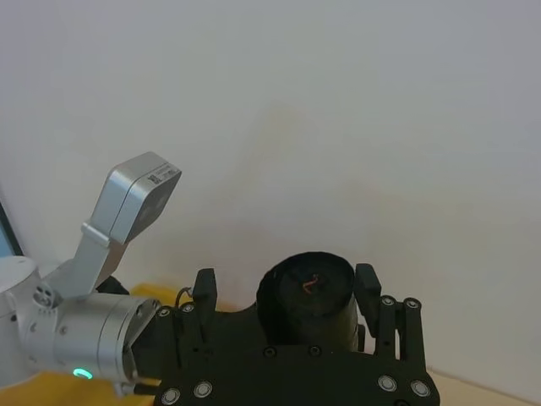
the spot at pixel x=492, y=178/the spot at pixel x=3, y=85 closer to camera:
The spot at pixel x=492, y=178.
camera-to-spot at pixel x=123, y=379 distance:
22.1cm.
camera depth of the spot at pixel x=98, y=60:
44.7cm.
the spot at pixel x=290, y=79 depth (from camera):
32.9cm.
